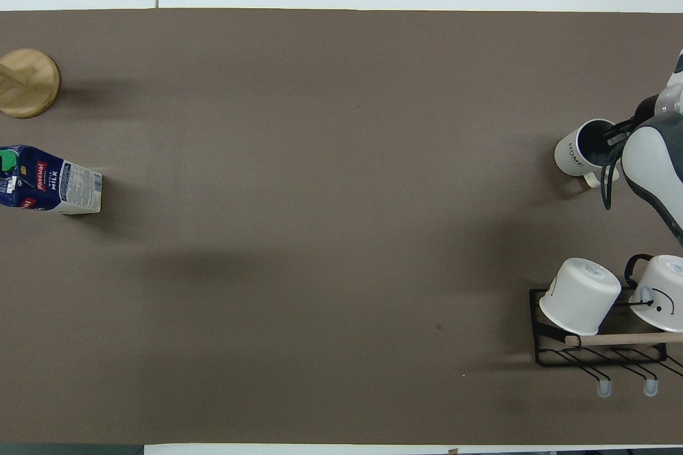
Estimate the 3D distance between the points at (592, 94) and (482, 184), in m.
0.272
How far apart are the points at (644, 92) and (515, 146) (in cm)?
26.6
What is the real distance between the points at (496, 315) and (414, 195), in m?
0.259
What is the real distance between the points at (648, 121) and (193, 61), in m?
0.749
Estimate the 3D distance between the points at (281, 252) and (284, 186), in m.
0.120
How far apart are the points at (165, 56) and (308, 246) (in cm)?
45.1
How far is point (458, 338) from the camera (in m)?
0.835
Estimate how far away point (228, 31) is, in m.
0.891
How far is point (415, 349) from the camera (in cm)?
83.4
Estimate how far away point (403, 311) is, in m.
0.839
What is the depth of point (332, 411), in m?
0.817
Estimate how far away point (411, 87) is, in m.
0.881
